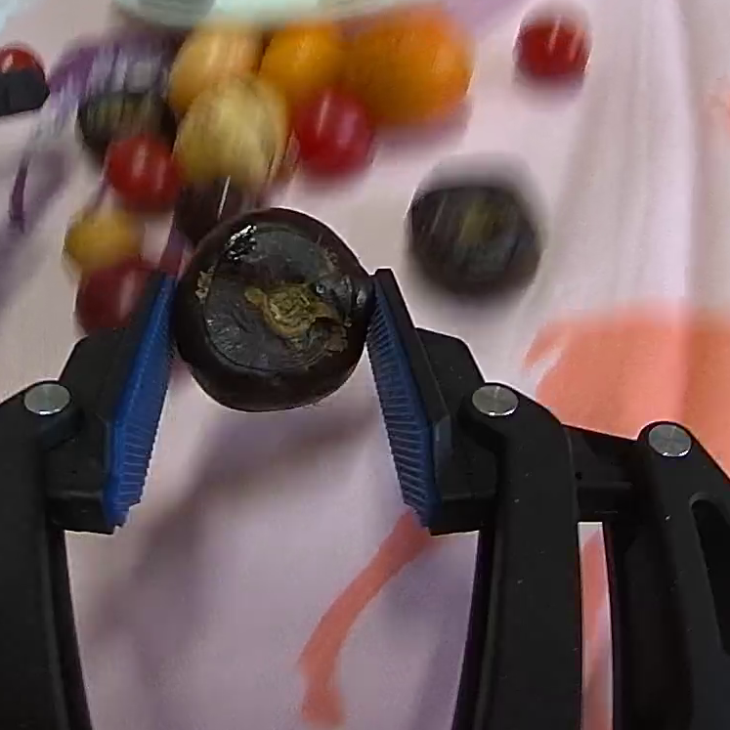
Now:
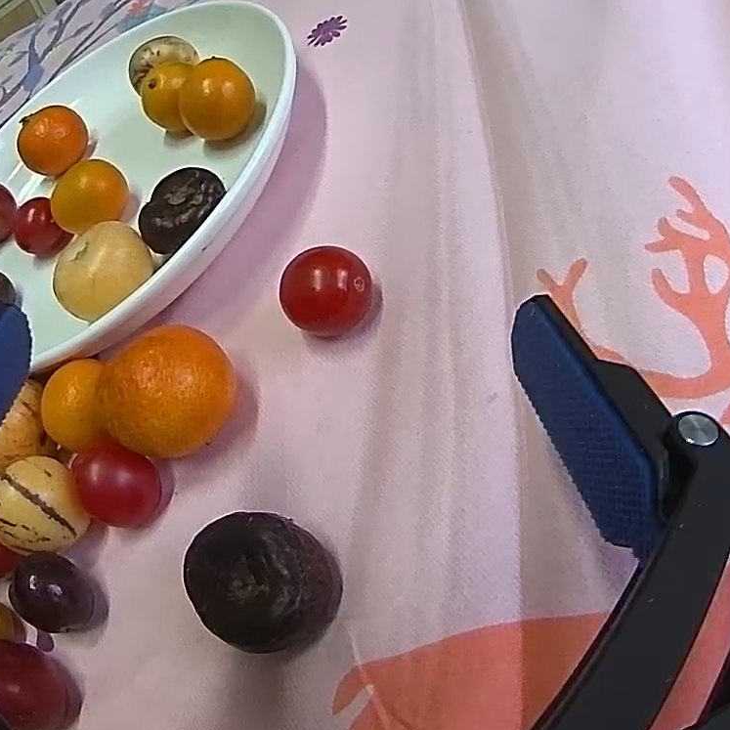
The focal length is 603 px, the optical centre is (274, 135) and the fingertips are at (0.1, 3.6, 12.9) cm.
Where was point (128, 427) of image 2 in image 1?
[373, 78]
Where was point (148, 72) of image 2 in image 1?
out of view
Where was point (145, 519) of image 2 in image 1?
[344, 171]
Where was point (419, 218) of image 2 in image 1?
[623, 36]
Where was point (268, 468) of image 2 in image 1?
[474, 160]
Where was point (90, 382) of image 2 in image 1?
[328, 44]
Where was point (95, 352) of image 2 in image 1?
[331, 29]
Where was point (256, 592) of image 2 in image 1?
[491, 224]
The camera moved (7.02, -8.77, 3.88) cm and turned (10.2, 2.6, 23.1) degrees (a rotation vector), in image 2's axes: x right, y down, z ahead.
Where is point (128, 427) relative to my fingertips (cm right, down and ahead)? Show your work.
Same point in image 1: (373, 78)
Lens distortion: too large to triangulate
Estimated depth ~ 16.5 cm
Right of the camera ~ -4.5 cm
Down from the camera ~ 8.9 cm
From the fingertips = (right, down, depth) - fingertips = (-4.5, 8.9, 16.5) - (0.1, 3.6, 12.9) = (-4.6, 5.3, 3.6) cm
Between the fingers? no
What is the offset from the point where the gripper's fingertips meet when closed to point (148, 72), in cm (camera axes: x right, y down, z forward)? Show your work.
Same point in image 1: out of view, so can't triangulate
Estimated depth ~ 33.3 cm
Right of the camera = (x - centre x) * depth / focal length = (148 - 274) * 33.3 / 603 = -7.0 cm
Down from the camera = (y - centre y) * depth / focal length = (72 - 135) * 33.3 / 603 = -3.5 cm
From the fingertips = (right, down, depth) - fingertips = (-7.0, -3.5, 33.3) - (0.1, 3.6, 12.9) = (-7.1, -7.1, 20.4) cm
Between the fingers? no
